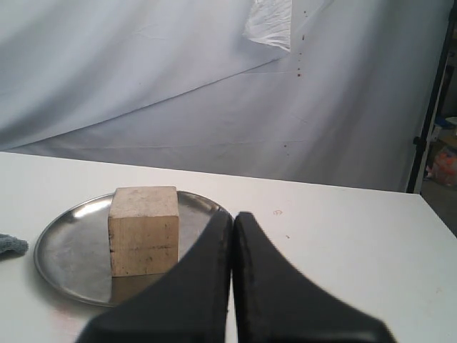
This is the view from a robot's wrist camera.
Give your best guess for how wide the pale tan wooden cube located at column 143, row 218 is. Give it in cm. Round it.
8 centimetres
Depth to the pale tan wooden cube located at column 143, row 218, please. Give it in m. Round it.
0.40 metres
